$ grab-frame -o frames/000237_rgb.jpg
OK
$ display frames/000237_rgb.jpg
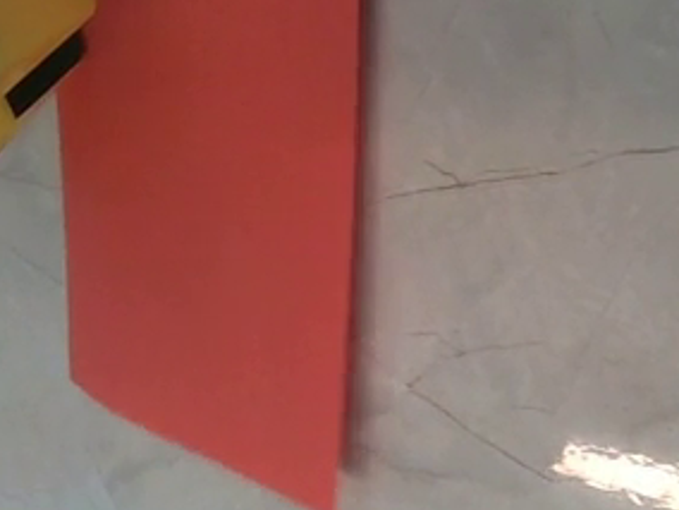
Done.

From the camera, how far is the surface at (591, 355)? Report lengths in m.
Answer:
0.143 metres.
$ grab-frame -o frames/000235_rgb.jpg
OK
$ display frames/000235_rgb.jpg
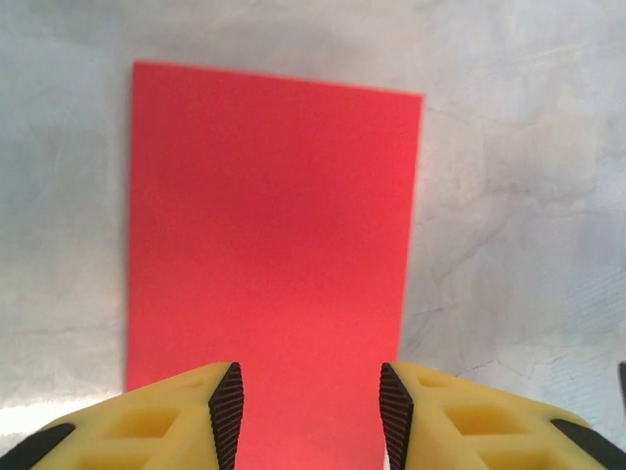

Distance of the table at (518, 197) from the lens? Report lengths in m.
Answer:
0.258 metres.
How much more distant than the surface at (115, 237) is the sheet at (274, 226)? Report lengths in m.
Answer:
0.031 metres.
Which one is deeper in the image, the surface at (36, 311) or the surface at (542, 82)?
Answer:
The surface at (542, 82).
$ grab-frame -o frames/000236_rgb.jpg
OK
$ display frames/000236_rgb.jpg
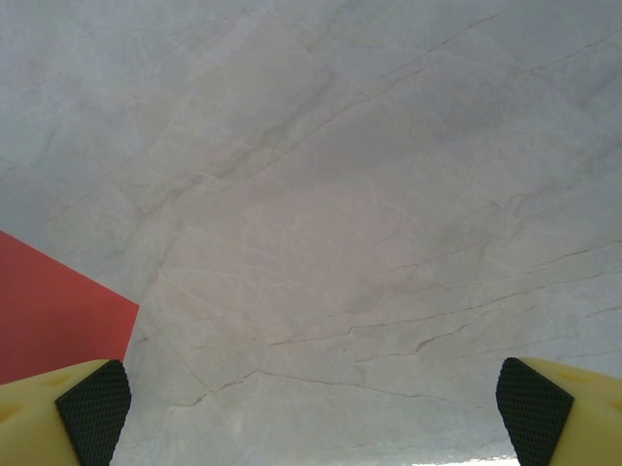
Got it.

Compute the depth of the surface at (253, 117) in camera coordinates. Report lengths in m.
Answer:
0.225 metres.
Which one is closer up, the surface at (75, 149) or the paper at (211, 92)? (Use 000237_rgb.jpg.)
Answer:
The paper at (211, 92).
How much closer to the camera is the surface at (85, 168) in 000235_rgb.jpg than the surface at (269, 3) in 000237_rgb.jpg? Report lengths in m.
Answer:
0.050 metres.
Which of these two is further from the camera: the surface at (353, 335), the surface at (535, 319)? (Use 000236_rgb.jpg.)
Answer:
The surface at (353, 335).
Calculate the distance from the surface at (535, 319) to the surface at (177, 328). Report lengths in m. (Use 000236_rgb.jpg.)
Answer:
0.198 metres.
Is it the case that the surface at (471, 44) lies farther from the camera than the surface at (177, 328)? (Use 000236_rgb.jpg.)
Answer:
No.
